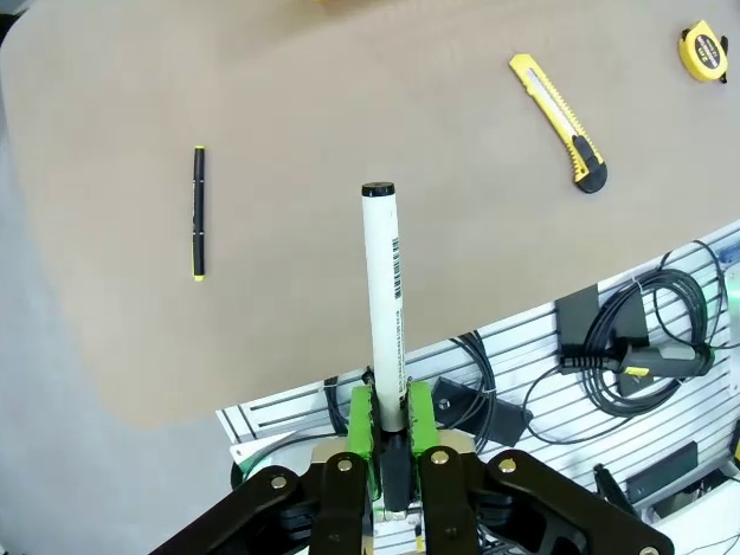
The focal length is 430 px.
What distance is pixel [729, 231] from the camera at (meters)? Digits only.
0.492
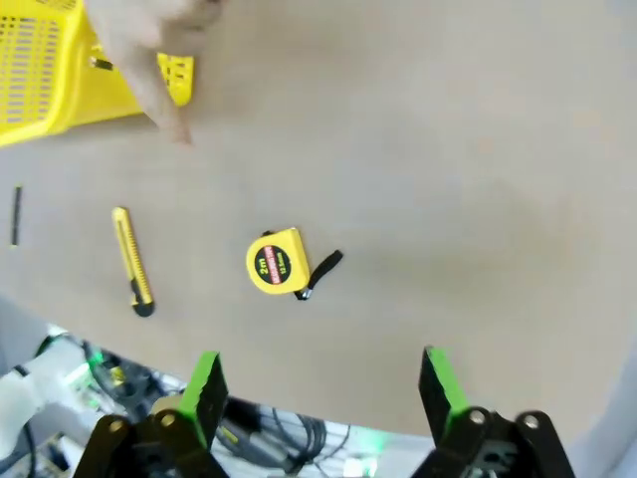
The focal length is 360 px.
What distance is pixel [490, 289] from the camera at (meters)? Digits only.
0.306
